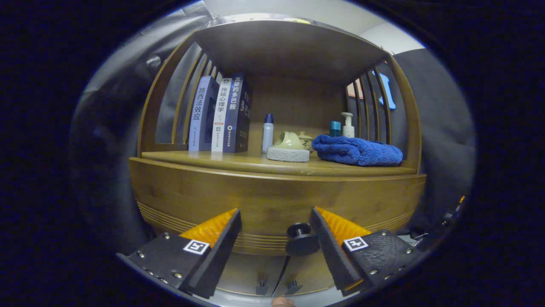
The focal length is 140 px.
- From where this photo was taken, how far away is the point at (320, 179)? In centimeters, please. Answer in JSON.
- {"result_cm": 15.3}
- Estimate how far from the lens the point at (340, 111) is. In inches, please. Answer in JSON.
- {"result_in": 20.2}
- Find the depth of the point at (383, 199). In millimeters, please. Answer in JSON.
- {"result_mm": 164}
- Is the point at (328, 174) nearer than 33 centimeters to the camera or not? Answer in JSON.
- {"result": true}
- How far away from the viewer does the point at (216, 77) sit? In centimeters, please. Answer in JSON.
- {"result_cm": 38.9}
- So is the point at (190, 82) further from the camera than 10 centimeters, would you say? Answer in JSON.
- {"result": true}
